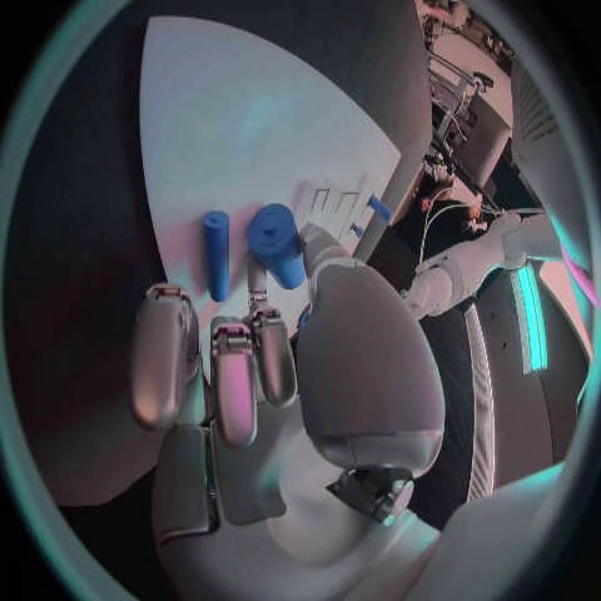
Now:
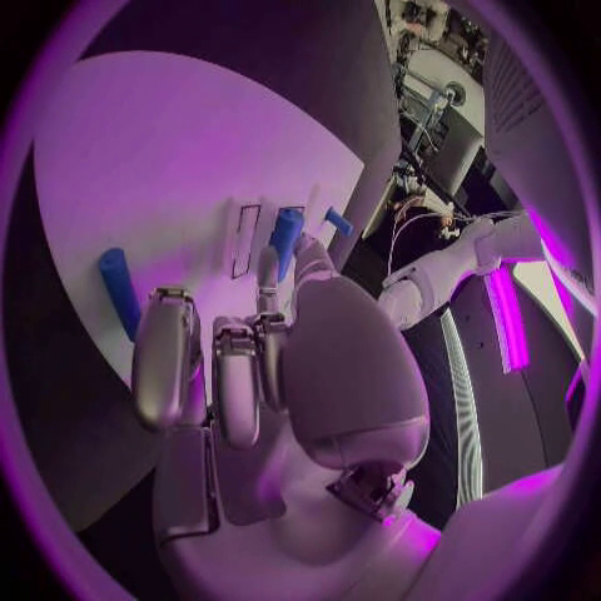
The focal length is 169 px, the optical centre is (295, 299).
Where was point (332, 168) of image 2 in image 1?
[377, 158]
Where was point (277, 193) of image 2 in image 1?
[337, 178]
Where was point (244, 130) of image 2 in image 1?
[322, 121]
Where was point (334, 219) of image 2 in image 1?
[376, 205]
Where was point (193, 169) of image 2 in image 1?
[283, 149]
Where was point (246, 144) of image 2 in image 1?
[322, 133]
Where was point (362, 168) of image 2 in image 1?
[399, 158]
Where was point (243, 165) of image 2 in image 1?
[318, 152]
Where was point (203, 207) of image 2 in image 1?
[285, 184]
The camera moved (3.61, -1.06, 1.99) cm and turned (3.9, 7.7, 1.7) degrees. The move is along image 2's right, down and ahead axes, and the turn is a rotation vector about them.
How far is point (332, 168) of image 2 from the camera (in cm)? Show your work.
In image 1: (377, 158)
Lens distortion: too large to triangulate
Estimated depth ≈ 19.6 cm
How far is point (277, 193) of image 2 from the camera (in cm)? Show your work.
In image 1: (337, 178)
Lens distortion: too large to triangulate
Estimated depth ≈ 14.6 cm
